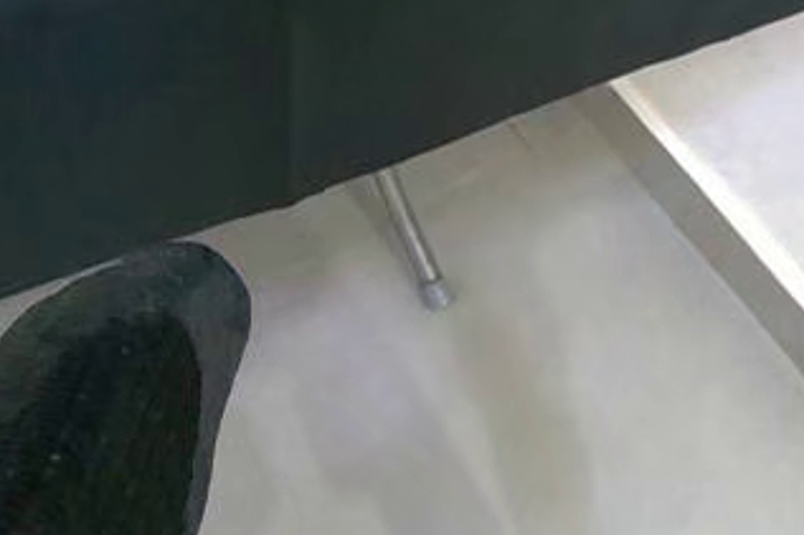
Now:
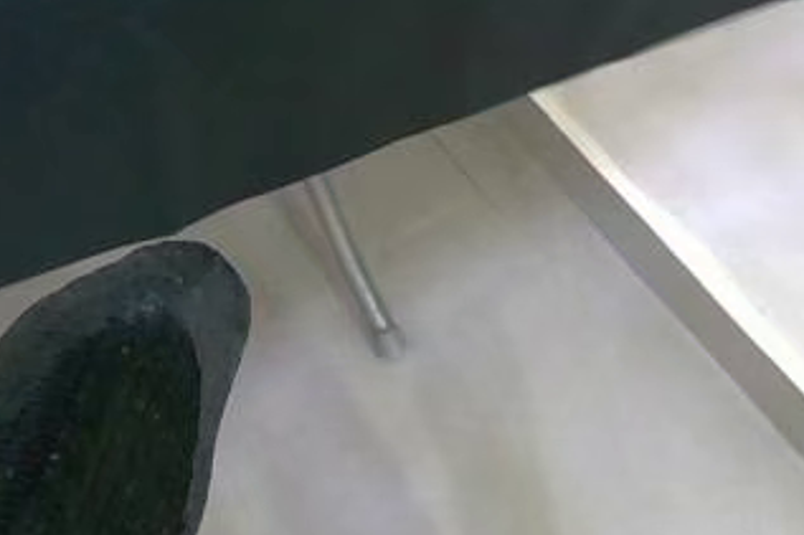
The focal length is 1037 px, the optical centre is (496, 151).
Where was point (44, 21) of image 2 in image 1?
[196, 4]
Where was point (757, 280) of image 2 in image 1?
[802, 243]
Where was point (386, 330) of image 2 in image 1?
[433, 281]
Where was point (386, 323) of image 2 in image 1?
[434, 274]
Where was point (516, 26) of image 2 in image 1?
[634, 8]
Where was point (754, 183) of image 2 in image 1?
out of view
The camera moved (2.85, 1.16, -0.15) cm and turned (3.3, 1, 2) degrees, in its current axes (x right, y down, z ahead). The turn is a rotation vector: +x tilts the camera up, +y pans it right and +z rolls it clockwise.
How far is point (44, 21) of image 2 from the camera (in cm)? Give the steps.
Same point in image 1: (196, 4)
Lens distortion: small
Without the rotation = (196, 4) rotated by (-3.3, -1, -2) degrees = (174, 75)
Parallax in x = 174 − 44 = 130 px
Pixels from centre = 174 − 496 = -322 px
Depth = (focal length × move right − pixels from centre × move ahead) ÷ parallax = (1037 × 2.85 − (-322) × (-0.15)) ÷ 130 = (2955.45 − 48.3) ÷ 130 = 2907.15 ÷ 130 = 22.4 cm
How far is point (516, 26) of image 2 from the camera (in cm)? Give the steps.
Same point in image 1: (634, 8)
Lens distortion: small
Without the rotation = (634, 8) rotated by (-3.3, -1, -2) degrees = (611, 64)
Parallax in x = 611 − 516 = 95 px
Pixels from centre = 611 − 496 = 115 px
Depth = (focal length × move right − pixels from centre × move ahead) ÷ parallax = (1037 × 2.85 − 115 × (-0.15)) ÷ 95 = (2955.45 − (-17.25)) ÷ 95 = 2972.7 ÷ 95 = 31.3 cm
